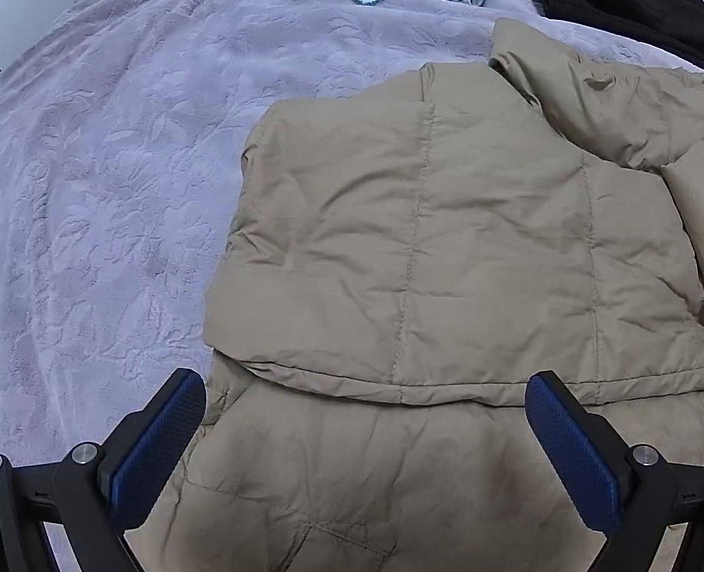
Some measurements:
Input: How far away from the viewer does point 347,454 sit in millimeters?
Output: 153mm
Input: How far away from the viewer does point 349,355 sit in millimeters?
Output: 159mm
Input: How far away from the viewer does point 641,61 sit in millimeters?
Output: 284mm
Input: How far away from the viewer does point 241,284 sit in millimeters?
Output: 183mm
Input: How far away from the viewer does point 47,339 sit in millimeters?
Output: 206mm
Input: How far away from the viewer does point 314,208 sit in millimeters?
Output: 190mm
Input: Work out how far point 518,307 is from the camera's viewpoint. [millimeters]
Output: 161mm
